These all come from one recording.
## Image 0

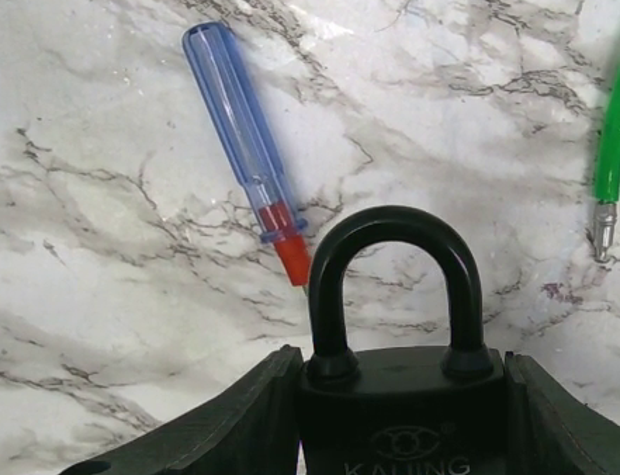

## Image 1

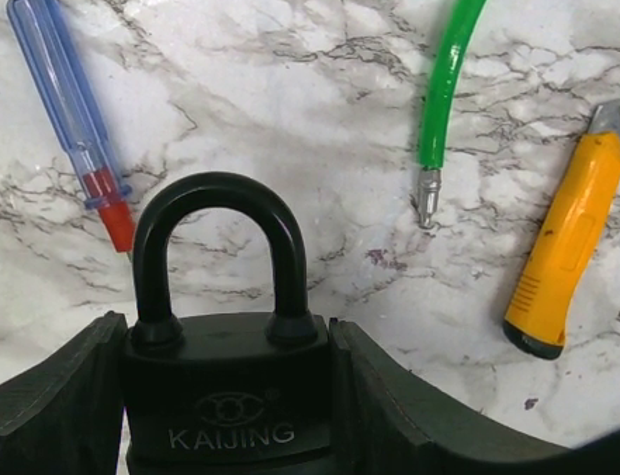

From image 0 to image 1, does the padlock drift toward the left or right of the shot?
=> left
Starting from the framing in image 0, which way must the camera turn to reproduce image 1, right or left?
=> right
